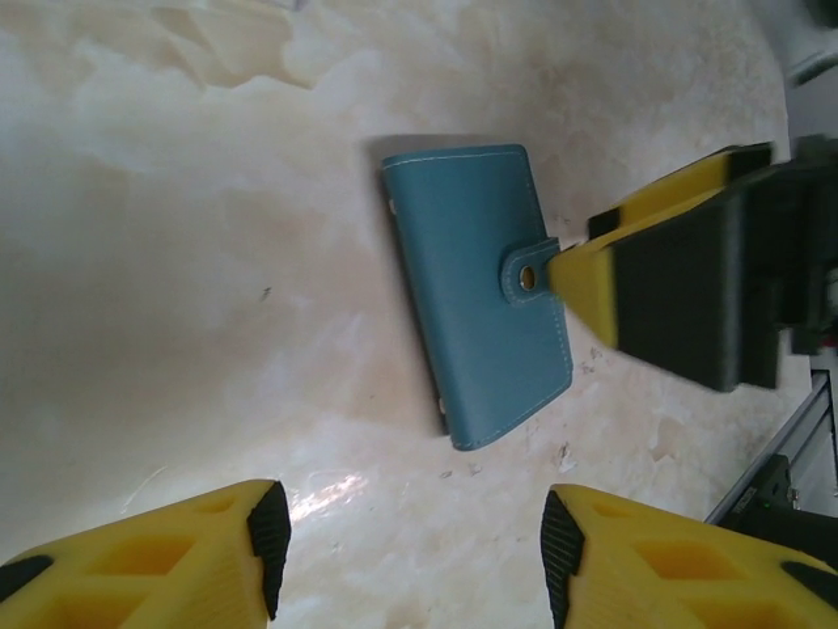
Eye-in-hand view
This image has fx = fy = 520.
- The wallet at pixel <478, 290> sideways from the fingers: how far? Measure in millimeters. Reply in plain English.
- The left/right displacement of the wallet at pixel <478, 290> relative to the tool tip is 23 millimeters right.
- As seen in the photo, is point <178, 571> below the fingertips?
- Yes.
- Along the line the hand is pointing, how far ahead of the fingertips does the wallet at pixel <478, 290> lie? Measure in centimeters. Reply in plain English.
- Along the tool axis, the wallet at pixel <478, 290> sits beyond the tool tip by 10.2 centimeters.
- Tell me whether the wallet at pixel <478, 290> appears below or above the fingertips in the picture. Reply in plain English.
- The wallet at pixel <478, 290> appears above the fingertips in the picture.
